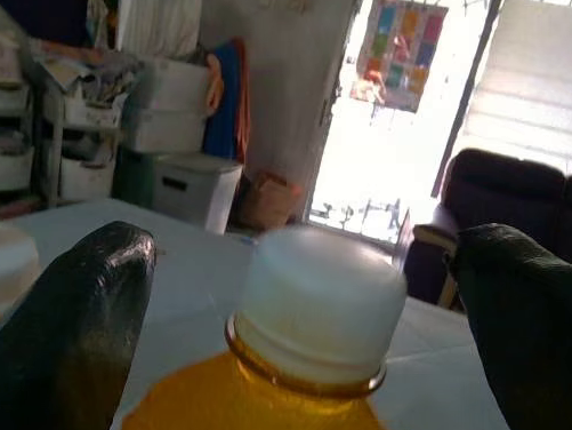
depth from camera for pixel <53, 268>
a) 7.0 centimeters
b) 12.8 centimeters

a) 7.0 centimeters

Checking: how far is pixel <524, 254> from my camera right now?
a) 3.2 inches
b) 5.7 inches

a) 3.2 inches

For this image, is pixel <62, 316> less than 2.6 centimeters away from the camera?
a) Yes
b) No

b) No

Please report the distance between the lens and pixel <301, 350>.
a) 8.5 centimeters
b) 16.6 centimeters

a) 8.5 centimeters

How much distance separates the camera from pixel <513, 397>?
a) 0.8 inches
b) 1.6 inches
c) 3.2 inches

c) 3.2 inches

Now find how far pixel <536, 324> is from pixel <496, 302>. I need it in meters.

0.010 meters

